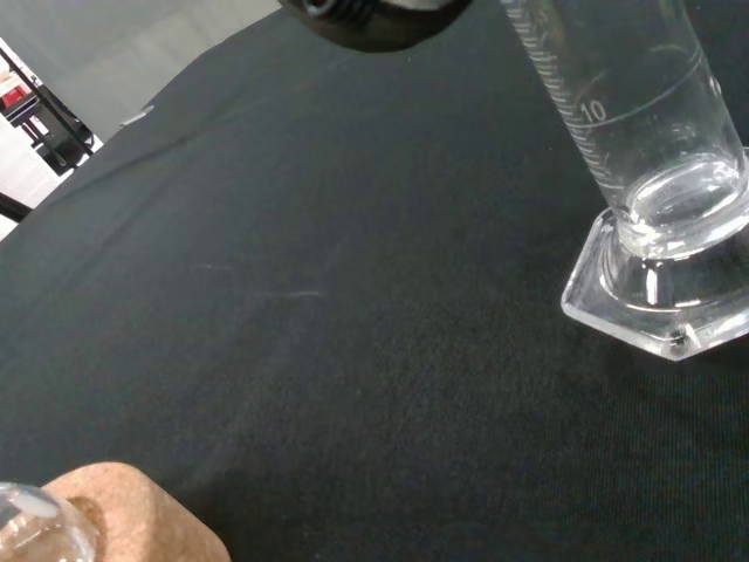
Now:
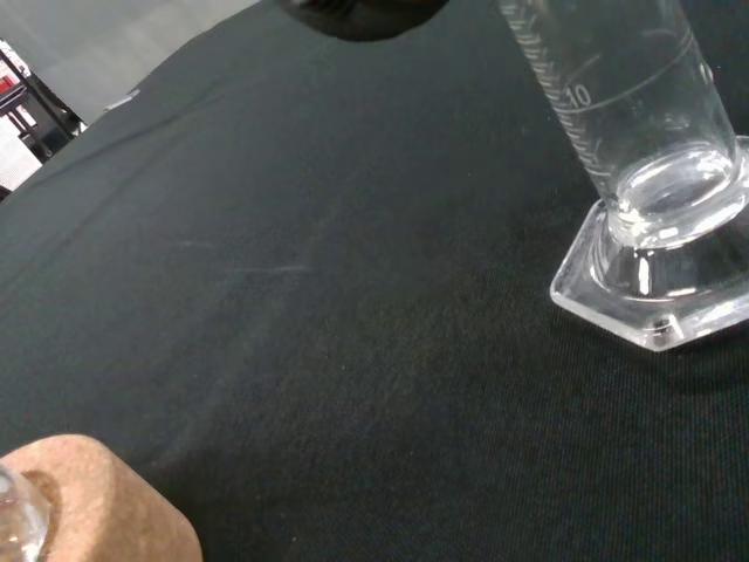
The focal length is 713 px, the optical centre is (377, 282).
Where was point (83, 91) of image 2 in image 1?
[96, 101]
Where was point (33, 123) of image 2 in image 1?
[46, 132]
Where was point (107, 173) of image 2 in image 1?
[126, 192]
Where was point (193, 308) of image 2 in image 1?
[216, 332]
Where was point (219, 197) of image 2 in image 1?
[236, 219]
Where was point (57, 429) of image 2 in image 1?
[93, 450]
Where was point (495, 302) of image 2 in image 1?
[500, 332]
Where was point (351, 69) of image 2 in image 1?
[361, 91]
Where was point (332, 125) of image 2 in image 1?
[344, 149]
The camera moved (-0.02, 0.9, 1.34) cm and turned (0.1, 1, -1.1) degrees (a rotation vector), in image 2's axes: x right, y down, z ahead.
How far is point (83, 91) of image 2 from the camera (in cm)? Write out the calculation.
Match in image 1: (96, 101)
Lens distortion: small
Without the rotation = (96, 101) rotated by (-0.1, -1, 1.1) degrees = (85, 96)
Disparity in y = 96 − 91 = 5 px, too small to triangulate
Estimated depth ≈ 218.5 cm
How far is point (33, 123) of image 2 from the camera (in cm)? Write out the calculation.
Match in image 1: (46, 132)
Lens distortion: small
Without the rotation = (46, 132) rotated by (-0.1, -1, 1.1) degrees = (34, 126)
Disparity in y = 126 − 123 = 3 px, too small to triangulate
Estimated depth ≈ 305.3 cm
